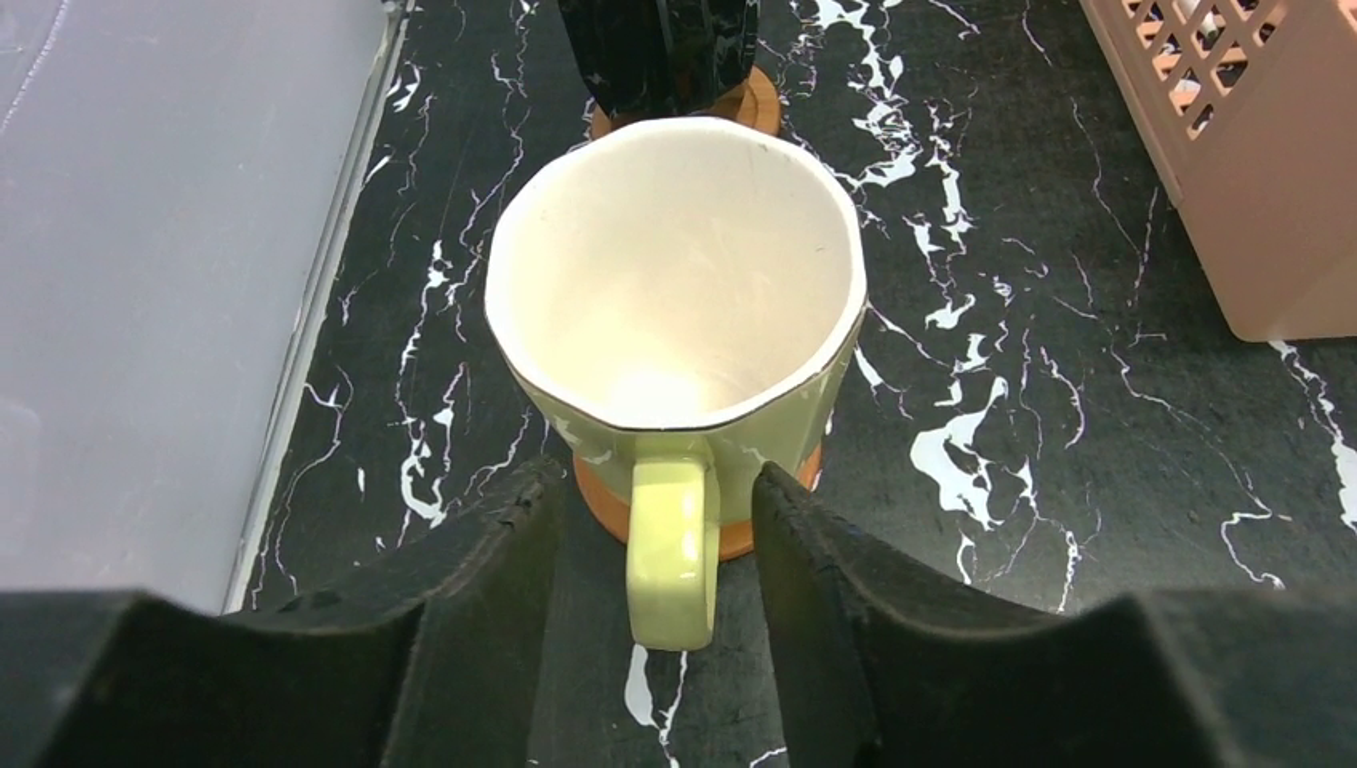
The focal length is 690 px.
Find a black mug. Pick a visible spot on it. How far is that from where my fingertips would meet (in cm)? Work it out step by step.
Where the fingertips would meet: at (654, 473), depth ≈ 14.9 cm
Black mug: at (661, 48), depth ≈ 25.7 cm
Forward = object depth - fingertip depth = 25.7 - 14.9 = 10.8 cm
Right of the fingertips ≈ 0.1 cm
Down from the fingertips ≈ -14.5 cm
Distance = sqrt(forward^2 + right^2 + down^2) = sqrt(10.8^2 + 0.1^2 + (-14.5)^2) = 18.1 cm
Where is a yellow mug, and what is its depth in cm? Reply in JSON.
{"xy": [676, 276], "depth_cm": 17.8}
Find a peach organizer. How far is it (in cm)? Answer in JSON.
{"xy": [1260, 156], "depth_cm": 23.2}
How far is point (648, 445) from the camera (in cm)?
13.7
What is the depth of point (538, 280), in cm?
15.9
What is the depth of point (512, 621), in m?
0.099
